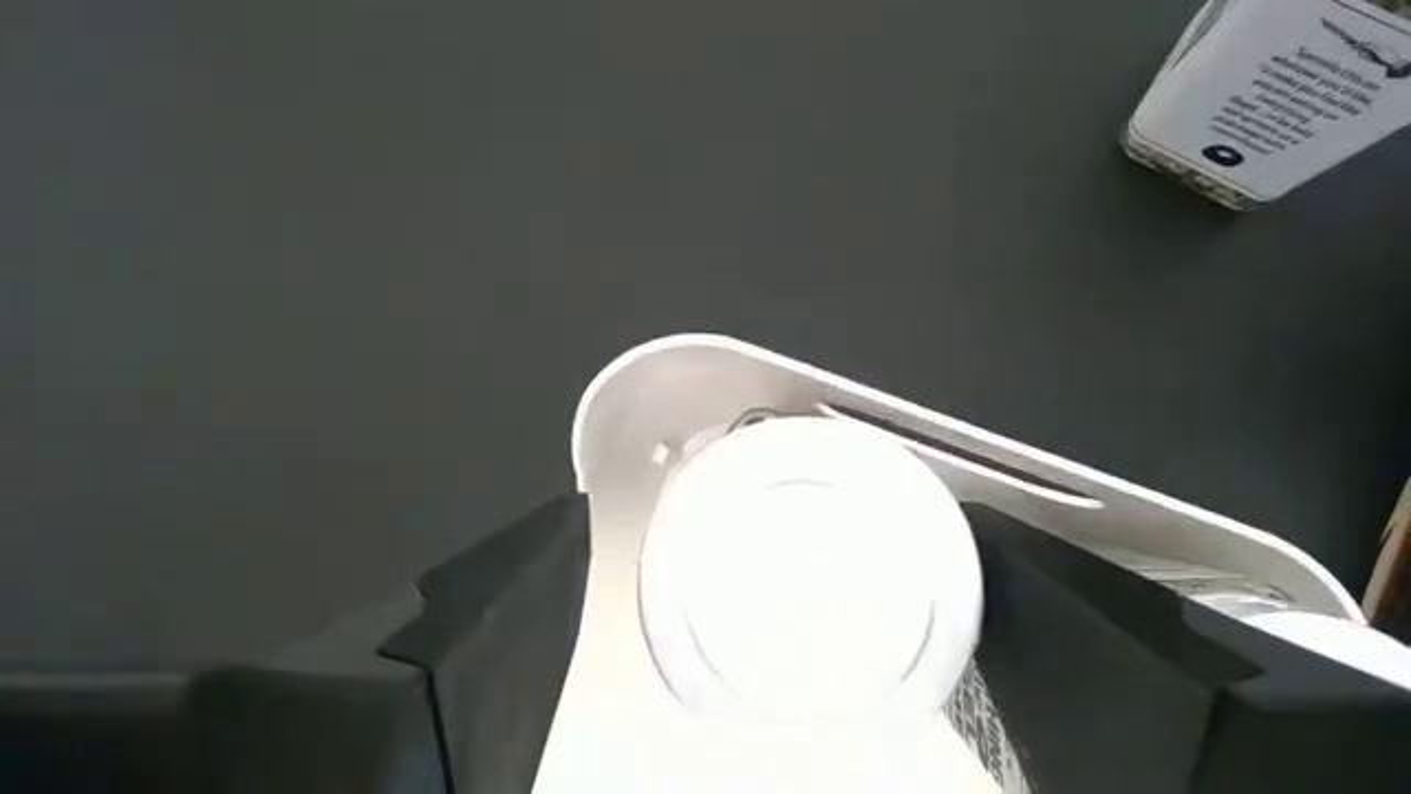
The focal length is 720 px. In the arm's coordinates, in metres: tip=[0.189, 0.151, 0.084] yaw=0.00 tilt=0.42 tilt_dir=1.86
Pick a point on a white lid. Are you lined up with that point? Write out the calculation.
White lid: at (810, 567)
Spot straight below the gripper: (776, 522)
Gap right in the image ≈ 0.004 m
Gap up in the image ≈ -0.003 m
Image right, in the arm's axes = (cos(yaw), sin(yaw)) = (cos(0.00), sin(0.00)) = (1.000, 0.000)
Image up, in the arm's axes = (-sin(yaw), cos(yaw)) = (0.000, 1.000)
Move = gap right × image right + gap up × image up = 0.004 × (1.000, 0.000) + (-0.003) × (0.000, 1.000) = (0.004, -0.003) m
New position = tip + move = (0.189, 0.151) + (0.004, -0.003) = (0.193, 0.148) m
Length of the move = √(0.004² + (-0.003)²) = 0.005 m
Lined up (within 0.02 m)? 0.005 < 0.02, so yes
